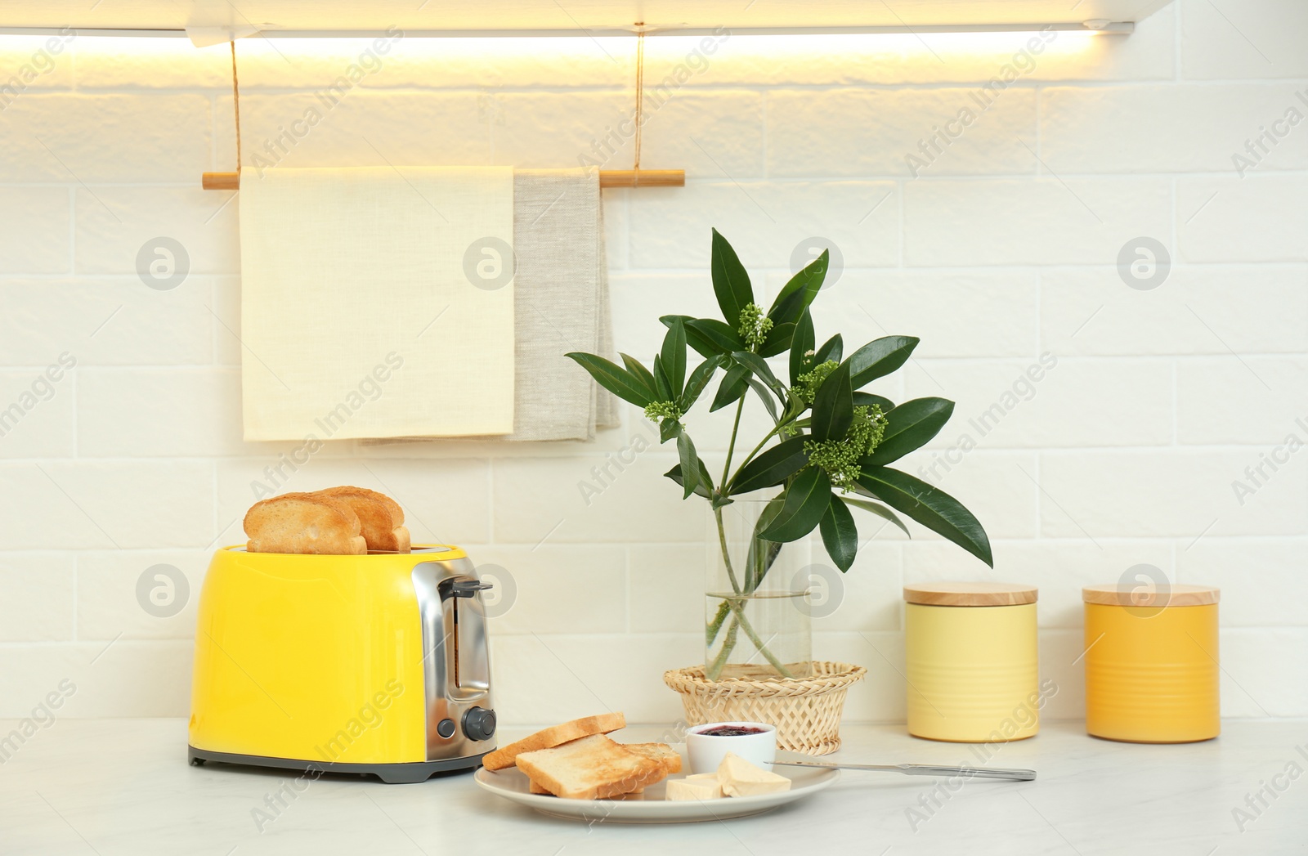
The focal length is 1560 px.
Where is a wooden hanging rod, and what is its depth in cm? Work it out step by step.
Location: (605, 177)
Endpoints: (200, 181), (683, 177)
Apparent span = √((683 - 200)² + (181 - 177)²) = 483 px
Physical span ≈ 46.2 cm
Depth = focal length × physical span / apparent span = 1560 × 46.2 / 483 = 149.2 cm
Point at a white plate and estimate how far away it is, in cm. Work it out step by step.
Location: (656, 801)
Endpoints: (477, 786), (839, 775)
Apparent span = √((839 - 477)² + (786 - 775)²) = 362 px
Physical span ≈ 27.0 cm
Depth = focal length × physical span / apparent span = 1560 × 27.0 / 362 = 116.4 cm
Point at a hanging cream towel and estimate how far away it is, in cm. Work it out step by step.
Location: (377, 302)
Endpoints: (241, 334), (510, 271)
Apparent span = √((510 - 241)² + (334 - 271)²) = 276 px
Physical span ≈ 26.2 cm
Depth = focal length × physical span / apparent span = 1560 × 26.2 / 276 = 148.1 cm
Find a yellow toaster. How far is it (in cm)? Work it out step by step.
Location: (343, 662)
Endpoints: (196, 660), (490, 668)
Apparent span = √((490 - 196)² + (668 - 660)²) = 294 px
Physical span ≈ 24.0 cm
Depth = focal length × physical span / apparent span = 1560 × 24.0 / 294 = 127.3 cm
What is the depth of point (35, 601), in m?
1.488
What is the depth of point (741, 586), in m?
1.348
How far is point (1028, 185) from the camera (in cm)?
151.2
